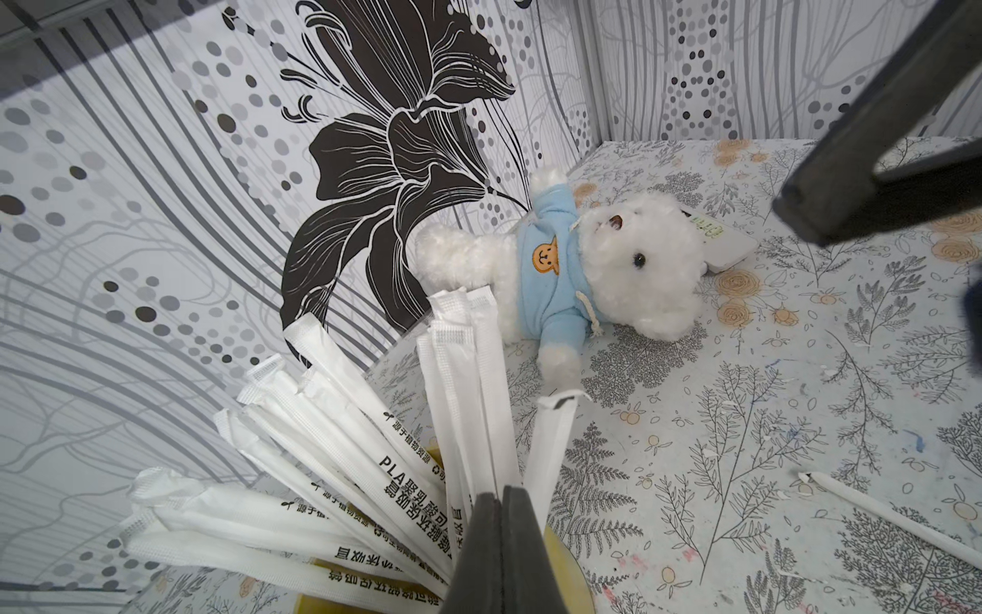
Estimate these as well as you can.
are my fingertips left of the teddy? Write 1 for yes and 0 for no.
1
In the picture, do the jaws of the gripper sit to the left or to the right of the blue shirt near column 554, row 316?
Left
